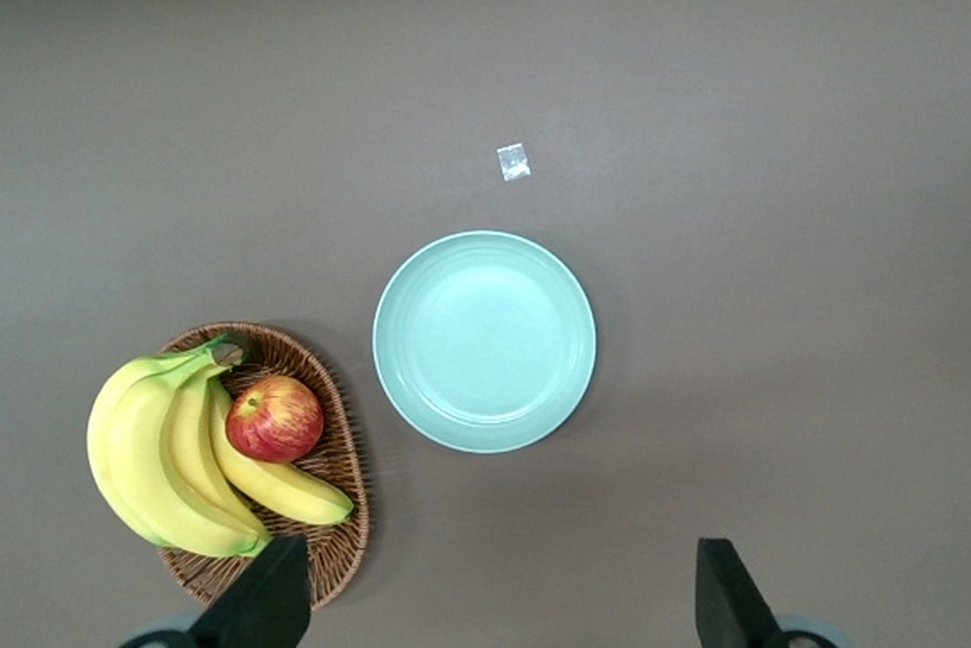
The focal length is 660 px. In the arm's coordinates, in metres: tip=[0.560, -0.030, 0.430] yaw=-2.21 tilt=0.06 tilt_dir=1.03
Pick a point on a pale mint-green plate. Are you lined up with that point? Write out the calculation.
Pale mint-green plate: pixel (482, 330)
Going straight down, the gripper lands at: (564, 327)
Gap right in the image: about -0.074 m
Gap up in the image: about -0.003 m
Image right, in the arm's axes = (cos(yaw), sin(yaw)) = (cos(-2.21), sin(-2.21)) = (-0.597, -0.803)
Image up, in the arm's axes = (-sin(yaw), cos(yaw)) = (0.803, -0.597)
Move = gap right * image right + gap up * image up = -0.074 * (-0.597, -0.803) + (-0.003) * (0.803, -0.597) = (0.042, 0.061) m
New position = tip + move = (0.560, -0.030) + (0.042, 0.061) = (0.602, 0.031) m
Distance to move = sqrt(0.042^2 + 0.061^2) = 0.074 m
Lined up (within 0.02 m)? 0.074 >= 0.02, so no
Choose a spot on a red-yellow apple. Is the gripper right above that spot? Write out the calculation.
Red-yellow apple: pixel (276, 418)
Going straight down, the gripper lands at: (564, 327)
Gap right in the image: about -0.241 m
Gap up in the image: about -0.067 m
Image right, in the arm's axes = (cos(yaw), sin(yaw)) = (cos(-2.21), sin(-2.21)) = (-0.597, -0.803)
Image up, in the arm's axes = (-sin(yaw), cos(yaw)) = (0.803, -0.597)
Move = gap right * image right + gap up * image up = -0.241 * (-0.597, -0.803) + (-0.067) * (0.803, -0.597) = (0.090, 0.234) m
New position = tip + move = (0.560, -0.030) + (0.090, 0.234) = (0.650, 0.204) m
Distance to move = sqrt(0.090^2 + 0.234^2) = 0.251 m
Lined up (within 0.02 m)? 0.251 >= 0.02, so no
